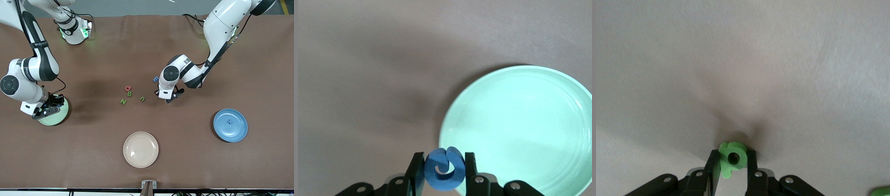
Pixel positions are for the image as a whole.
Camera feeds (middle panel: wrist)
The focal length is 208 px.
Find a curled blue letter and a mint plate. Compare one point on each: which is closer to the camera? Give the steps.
Curled blue letter: pixel (444, 169), depth: about 14.7 cm
Mint plate: pixel (526, 130), depth: about 26.5 cm
Comparison: 14.7 < 26.5
Answer: curled blue letter
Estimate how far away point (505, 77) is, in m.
0.24
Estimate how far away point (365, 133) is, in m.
0.28
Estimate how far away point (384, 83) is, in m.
0.27
